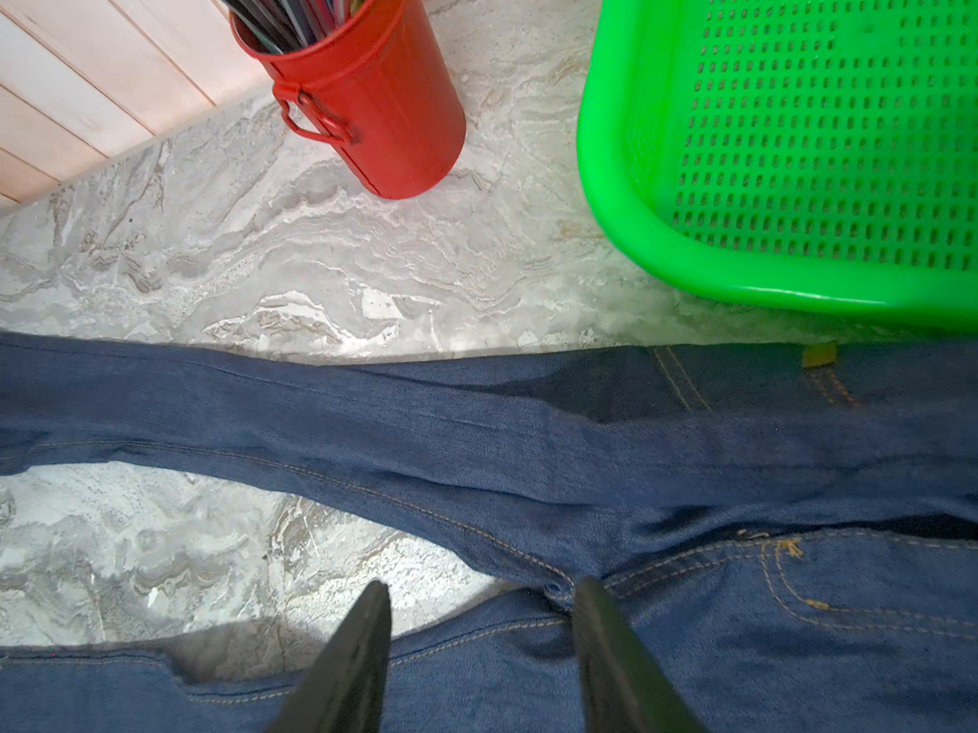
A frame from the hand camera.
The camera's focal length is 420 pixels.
Quick one: lateral offset from the jaws to the denim at (837, 530)?
(a) left: 6.1 in
(b) right: 6.1 in

b

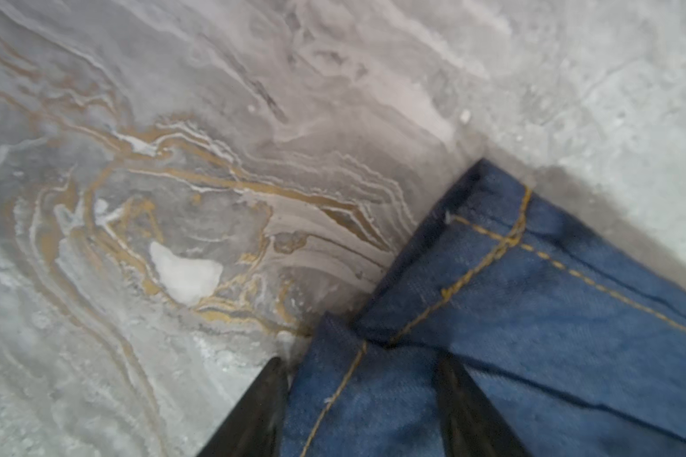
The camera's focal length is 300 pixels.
Quick one: lateral offset from the jaws to the denim at (611, 367)?
(a) right: 3.0 in
(b) left: 3.0 in

a

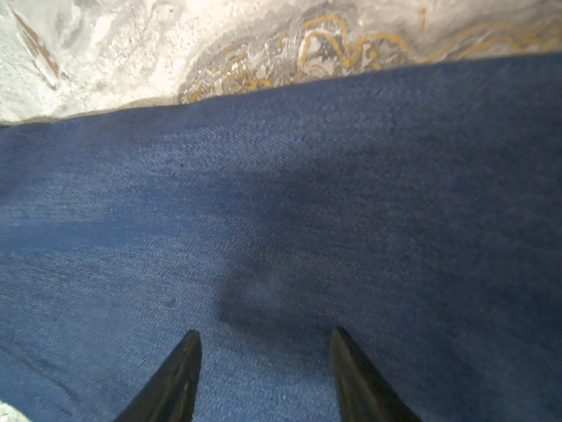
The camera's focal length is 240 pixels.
Quick one: lateral offset from the jaws to the denim at (402, 206)?
(a) right: 1.9 in
(b) left: 1.9 in

a

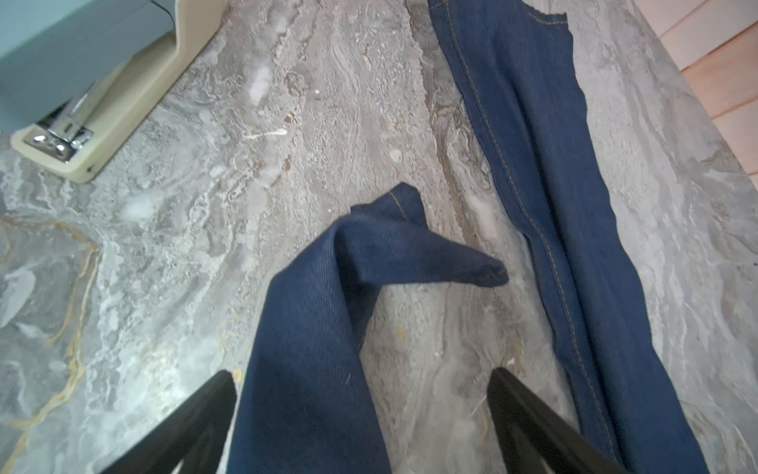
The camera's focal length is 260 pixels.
Quick one: lateral offset from the jaws to the denim at (506, 45)?
(a) left: 5.1 in
(b) right: 5.1 in

b

